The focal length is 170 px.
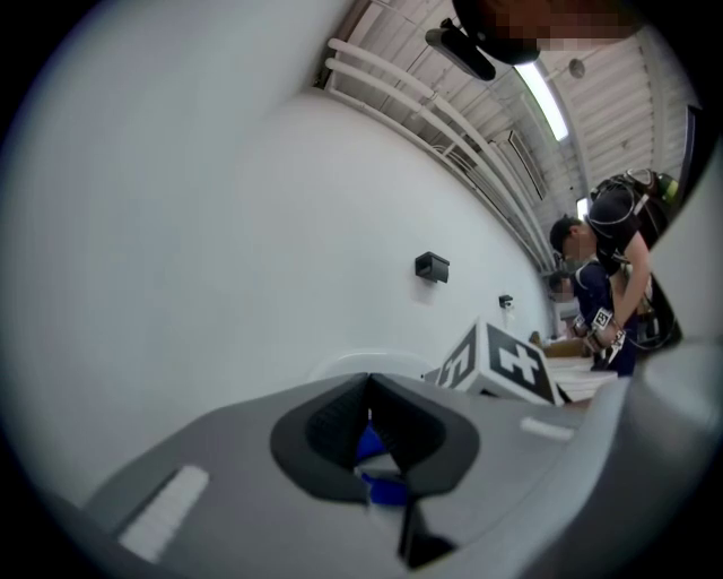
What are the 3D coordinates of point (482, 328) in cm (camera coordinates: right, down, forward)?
(8.1, 2.7, 10.0)

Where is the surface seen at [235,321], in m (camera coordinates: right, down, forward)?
(-0.390, 0.101, 0.445)

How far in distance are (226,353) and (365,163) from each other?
1164 mm

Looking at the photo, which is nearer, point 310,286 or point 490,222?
point 310,286

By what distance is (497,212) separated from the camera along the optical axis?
1955 millimetres

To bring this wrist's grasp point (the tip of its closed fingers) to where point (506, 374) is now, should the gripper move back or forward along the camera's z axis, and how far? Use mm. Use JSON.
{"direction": "back", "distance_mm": 42}

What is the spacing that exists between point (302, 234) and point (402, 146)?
133.8cm

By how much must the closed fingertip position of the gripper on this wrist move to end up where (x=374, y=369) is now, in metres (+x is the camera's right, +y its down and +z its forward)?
(0.015, 0.115, 0.225)

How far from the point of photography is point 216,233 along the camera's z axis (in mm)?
461

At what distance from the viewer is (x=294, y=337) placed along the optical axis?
51.9cm

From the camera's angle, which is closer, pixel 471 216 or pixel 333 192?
pixel 333 192

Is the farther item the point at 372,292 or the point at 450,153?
the point at 450,153

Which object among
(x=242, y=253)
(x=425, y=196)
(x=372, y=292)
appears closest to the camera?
(x=242, y=253)

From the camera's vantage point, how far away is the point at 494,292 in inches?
52.45

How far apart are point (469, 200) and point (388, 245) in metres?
1.506

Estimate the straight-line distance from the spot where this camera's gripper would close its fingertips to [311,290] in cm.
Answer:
51.4

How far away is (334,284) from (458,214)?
1.334 meters

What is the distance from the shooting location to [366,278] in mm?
707

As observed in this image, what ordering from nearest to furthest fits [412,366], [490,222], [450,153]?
1. [412,366]
2. [450,153]
3. [490,222]

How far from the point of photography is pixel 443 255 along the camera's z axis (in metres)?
1.031

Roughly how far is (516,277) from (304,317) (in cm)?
261.6

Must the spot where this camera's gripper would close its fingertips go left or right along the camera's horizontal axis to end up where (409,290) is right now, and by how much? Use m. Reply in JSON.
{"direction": "right", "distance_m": 0.217}

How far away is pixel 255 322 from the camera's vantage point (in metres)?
0.474

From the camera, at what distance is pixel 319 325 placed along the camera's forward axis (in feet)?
1.864

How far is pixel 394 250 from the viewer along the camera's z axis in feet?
2.715

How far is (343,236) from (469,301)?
0.947m

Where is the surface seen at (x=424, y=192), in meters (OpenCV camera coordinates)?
(0.454, -0.717, 1.133)
